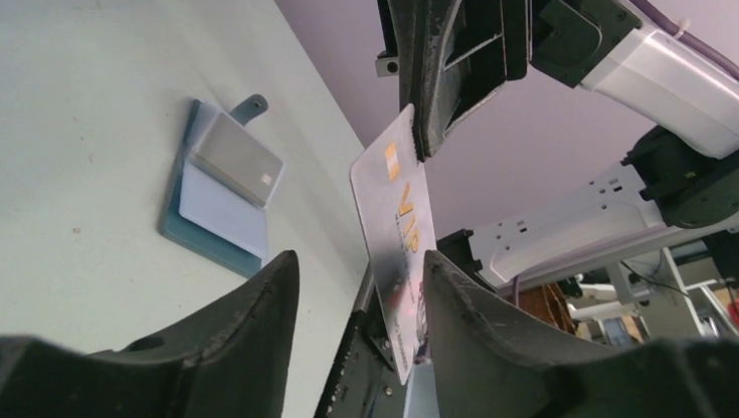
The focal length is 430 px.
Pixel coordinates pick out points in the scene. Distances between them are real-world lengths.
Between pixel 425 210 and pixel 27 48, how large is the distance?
30.6 centimetres

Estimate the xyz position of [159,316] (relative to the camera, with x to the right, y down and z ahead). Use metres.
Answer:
(-0.147, 0.075, 0.300)

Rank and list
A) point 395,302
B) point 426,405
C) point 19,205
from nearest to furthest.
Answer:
point 395,302, point 19,205, point 426,405

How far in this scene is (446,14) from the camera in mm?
158

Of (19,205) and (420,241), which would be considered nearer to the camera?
(420,241)

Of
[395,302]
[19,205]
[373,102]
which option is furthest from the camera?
[373,102]

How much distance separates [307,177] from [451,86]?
15.57 inches

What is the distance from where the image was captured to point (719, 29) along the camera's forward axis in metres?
0.633

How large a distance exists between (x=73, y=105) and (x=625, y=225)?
19.83 inches

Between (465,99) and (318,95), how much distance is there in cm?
53.1

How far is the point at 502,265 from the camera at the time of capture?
1.664 feet

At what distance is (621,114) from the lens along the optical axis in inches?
28.77

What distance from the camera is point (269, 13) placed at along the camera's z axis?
2.134 feet

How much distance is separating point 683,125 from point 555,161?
0.447 meters

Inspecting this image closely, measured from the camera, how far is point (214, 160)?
384 millimetres

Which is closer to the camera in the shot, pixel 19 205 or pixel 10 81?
pixel 19 205

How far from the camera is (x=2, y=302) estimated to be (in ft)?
0.734

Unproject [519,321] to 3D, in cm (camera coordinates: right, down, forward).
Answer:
(3.0, 2.2, 8.6)

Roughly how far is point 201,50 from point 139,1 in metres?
0.073

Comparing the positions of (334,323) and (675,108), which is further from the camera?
(334,323)

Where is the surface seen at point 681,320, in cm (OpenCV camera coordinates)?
(72.0, 25.7, 100.0)

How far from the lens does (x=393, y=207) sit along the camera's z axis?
142mm

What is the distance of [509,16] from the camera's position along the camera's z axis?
192 mm
